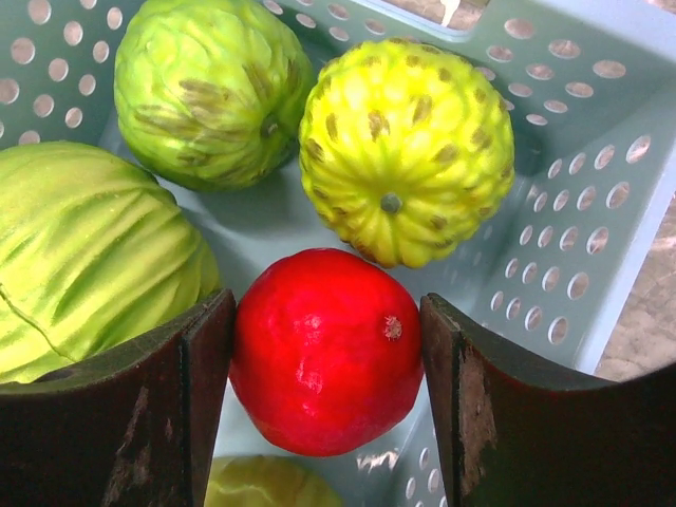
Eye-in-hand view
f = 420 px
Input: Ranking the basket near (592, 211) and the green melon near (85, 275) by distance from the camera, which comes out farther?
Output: the basket
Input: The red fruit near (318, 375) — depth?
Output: approximately 11.8 centimetres
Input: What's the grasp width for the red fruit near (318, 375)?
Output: approximately 6.0 centimetres
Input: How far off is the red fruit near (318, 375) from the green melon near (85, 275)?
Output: approximately 6.9 centimetres
